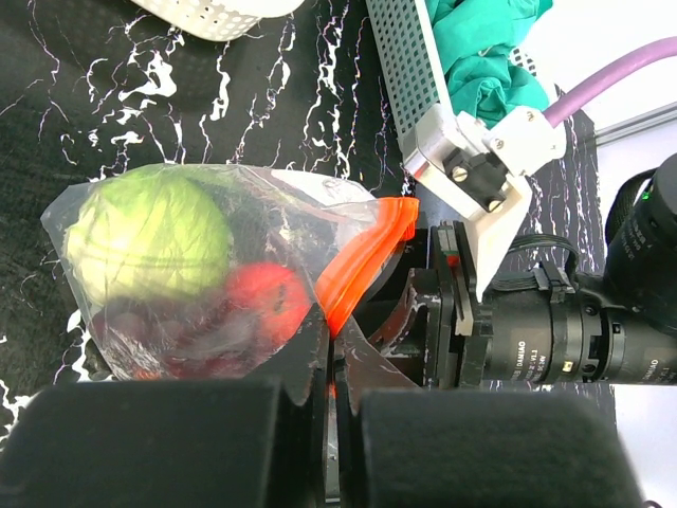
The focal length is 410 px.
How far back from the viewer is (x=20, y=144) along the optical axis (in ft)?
0.918

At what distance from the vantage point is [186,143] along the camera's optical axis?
351 mm

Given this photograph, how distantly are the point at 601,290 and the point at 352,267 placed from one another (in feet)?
0.447

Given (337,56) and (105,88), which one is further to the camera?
(337,56)

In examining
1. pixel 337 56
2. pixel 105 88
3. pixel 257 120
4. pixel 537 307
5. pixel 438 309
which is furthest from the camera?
pixel 337 56

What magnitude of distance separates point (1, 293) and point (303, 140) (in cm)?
28.3

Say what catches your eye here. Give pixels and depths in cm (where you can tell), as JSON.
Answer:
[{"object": "pale green cabbage", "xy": [149, 238], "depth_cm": 24.7}, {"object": "red tomato", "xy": [259, 302]}]

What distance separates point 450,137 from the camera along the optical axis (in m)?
0.153

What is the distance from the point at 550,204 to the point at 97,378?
73.6 cm

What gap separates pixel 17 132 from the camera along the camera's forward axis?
0.280 m

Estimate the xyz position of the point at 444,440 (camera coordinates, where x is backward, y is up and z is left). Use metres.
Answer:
(-0.033, -0.015, -0.008)

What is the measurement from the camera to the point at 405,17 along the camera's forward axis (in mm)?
441

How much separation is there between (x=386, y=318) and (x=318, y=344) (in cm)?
11.8

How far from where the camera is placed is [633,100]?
86.5 cm

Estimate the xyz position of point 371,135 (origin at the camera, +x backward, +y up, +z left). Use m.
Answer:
(-0.488, 0.144, -0.038)

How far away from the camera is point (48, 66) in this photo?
0.298m

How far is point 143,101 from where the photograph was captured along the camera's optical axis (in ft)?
1.098

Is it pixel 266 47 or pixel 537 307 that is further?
pixel 266 47
